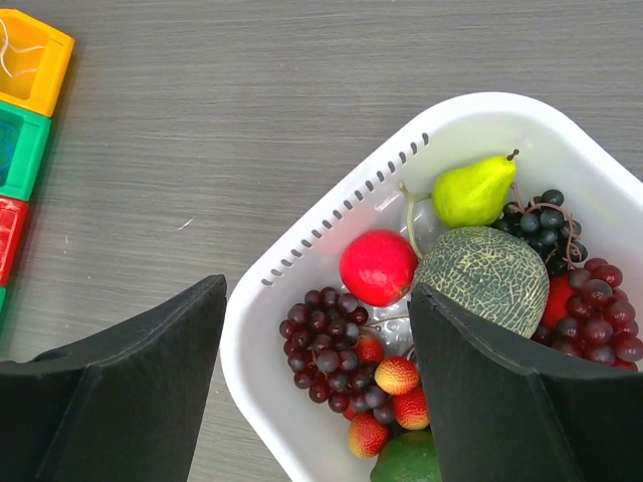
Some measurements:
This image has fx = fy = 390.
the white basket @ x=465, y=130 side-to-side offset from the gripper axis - Right 120 mm
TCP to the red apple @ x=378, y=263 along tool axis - 145 mm
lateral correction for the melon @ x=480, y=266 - Right
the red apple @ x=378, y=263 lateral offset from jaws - Right 55 mm
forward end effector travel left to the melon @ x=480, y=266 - 105 mm
